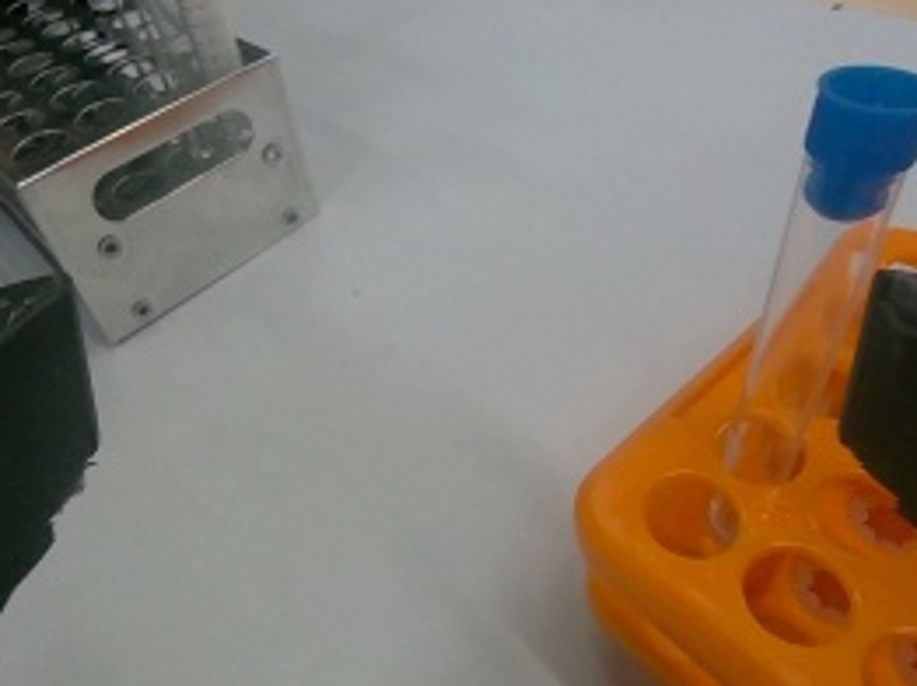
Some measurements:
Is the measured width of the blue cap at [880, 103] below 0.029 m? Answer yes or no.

Yes

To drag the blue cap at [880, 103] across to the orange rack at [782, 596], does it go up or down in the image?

down

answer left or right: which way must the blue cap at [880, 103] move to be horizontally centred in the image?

left

